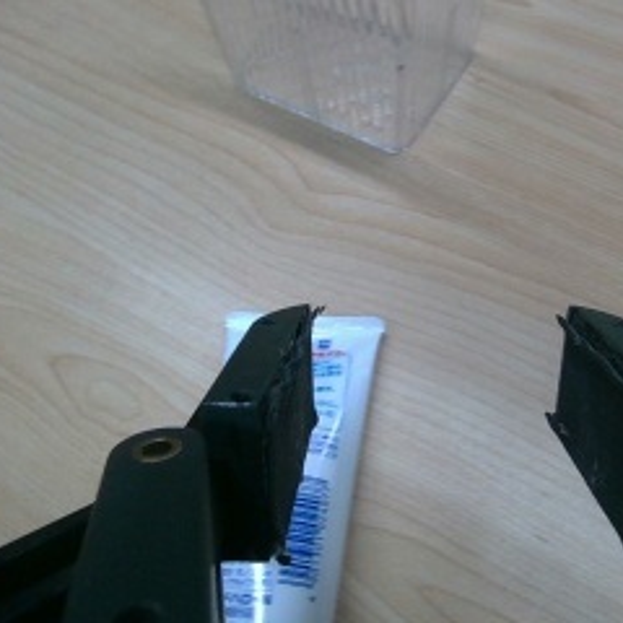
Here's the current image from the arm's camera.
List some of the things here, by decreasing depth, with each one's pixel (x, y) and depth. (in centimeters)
- clear plastic container: [369, 71], 22.9 cm
- white tube: [343, 349], 21.0 cm

